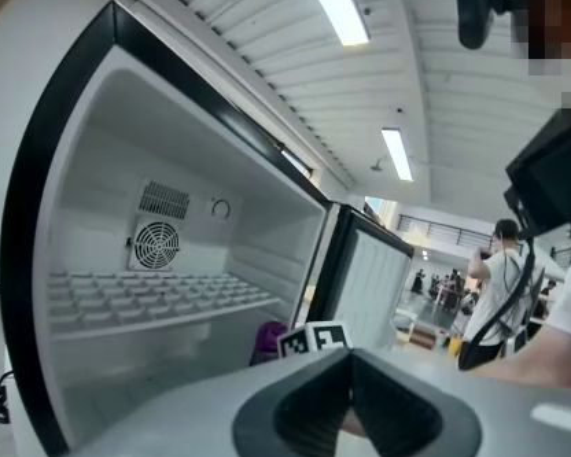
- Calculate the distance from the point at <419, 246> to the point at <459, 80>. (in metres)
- 3.048 m.
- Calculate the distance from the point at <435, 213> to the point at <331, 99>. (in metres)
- 2.938 m.
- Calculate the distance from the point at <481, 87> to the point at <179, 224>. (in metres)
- 2.150 m.
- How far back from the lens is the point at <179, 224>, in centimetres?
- 36.5 cm.
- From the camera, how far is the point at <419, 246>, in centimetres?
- 339.1 cm.
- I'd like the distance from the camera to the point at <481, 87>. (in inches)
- 40.3 in.
